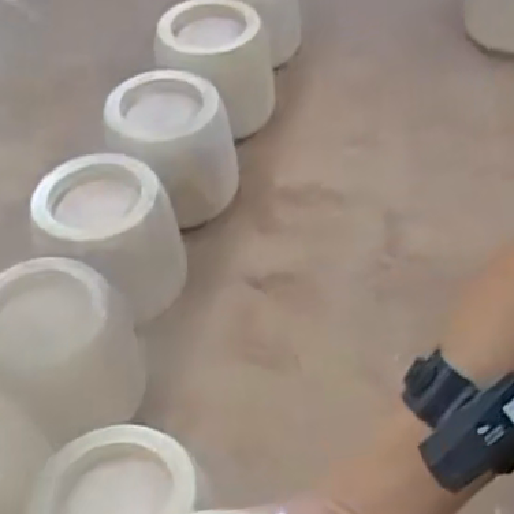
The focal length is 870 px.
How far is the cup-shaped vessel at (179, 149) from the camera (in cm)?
95.7
